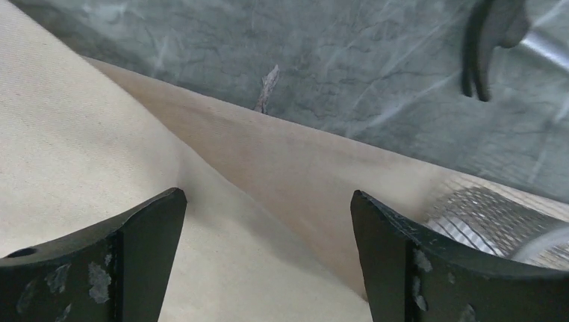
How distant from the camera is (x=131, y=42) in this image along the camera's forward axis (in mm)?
142

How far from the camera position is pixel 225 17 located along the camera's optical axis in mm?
144

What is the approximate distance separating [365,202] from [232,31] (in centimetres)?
9.6

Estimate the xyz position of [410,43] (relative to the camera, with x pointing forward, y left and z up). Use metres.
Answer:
(0.159, -0.062, 0.058)

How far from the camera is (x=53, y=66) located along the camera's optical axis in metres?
0.138

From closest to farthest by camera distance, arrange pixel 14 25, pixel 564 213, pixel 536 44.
pixel 14 25, pixel 536 44, pixel 564 213

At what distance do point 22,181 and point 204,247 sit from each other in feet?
0.311

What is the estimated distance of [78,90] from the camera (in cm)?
14.2

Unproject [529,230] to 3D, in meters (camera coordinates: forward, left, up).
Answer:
(0.133, -0.101, -0.029)

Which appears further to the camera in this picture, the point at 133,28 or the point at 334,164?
the point at 334,164

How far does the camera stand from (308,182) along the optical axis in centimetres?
17.5

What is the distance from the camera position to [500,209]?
0.513 ft

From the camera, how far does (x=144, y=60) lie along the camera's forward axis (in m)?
0.146

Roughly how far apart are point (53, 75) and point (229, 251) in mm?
122

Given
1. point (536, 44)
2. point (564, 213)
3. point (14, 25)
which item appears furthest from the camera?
point (564, 213)

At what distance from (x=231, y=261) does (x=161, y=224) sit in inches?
3.02

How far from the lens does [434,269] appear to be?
0.071 metres

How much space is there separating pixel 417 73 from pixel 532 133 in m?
0.082

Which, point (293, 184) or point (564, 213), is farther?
point (564, 213)

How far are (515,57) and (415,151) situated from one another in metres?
0.069

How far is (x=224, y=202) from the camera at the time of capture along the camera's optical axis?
0.171 m

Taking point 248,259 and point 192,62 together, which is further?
point 248,259

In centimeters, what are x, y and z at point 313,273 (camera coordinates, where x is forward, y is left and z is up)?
(19.7, -1.7, -6.9)
